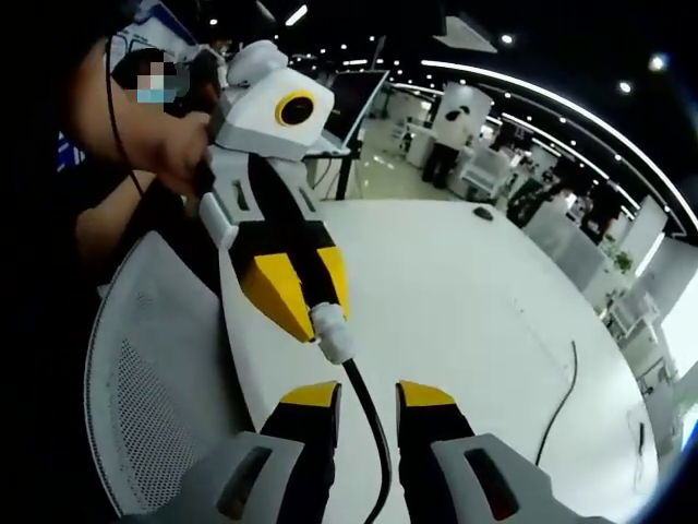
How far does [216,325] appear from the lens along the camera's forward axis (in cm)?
28.5

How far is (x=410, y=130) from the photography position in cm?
369.7

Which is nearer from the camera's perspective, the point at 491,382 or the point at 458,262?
the point at 491,382

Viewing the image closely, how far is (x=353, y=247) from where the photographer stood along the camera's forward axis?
0.491 m

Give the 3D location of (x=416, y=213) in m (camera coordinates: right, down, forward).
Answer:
(0.177, -0.179, 0.689)

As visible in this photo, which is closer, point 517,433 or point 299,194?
point 299,194

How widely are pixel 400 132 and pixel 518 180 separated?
9.581 ft

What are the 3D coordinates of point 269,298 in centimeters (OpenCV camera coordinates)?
(-4.3, 1.3, 10.5)

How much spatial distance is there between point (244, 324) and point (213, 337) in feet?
0.174

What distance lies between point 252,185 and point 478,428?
1.315 ft

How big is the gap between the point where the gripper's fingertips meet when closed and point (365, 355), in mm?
198

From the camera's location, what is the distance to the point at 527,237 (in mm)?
887

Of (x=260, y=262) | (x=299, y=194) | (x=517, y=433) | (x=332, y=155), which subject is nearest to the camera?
(x=260, y=262)

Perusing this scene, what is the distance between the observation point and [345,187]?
767 mm

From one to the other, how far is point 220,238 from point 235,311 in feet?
0.840

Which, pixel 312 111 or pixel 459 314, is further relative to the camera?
pixel 459 314

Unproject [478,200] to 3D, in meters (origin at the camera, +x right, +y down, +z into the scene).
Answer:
(1.587, -0.939, 2.684)

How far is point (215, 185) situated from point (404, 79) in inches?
253.13

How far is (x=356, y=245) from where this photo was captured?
1.631ft

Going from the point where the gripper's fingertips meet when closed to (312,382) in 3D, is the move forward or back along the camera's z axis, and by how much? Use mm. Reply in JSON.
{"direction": "forward", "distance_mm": 143}

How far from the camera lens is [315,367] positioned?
0.935 feet

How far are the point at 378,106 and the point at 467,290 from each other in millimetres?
5785

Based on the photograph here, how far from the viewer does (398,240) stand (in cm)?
55.1

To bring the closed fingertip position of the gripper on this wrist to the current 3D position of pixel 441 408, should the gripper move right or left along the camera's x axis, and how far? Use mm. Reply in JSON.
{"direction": "right", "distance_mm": 28}

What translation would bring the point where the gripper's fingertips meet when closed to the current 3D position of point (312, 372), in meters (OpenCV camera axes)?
(-0.065, 0.072, 0.152)

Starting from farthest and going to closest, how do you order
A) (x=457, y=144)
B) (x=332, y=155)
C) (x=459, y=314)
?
(x=457, y=144)
(x=332, y=155)
(x=459, y=314)

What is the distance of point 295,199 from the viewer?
0.455ft
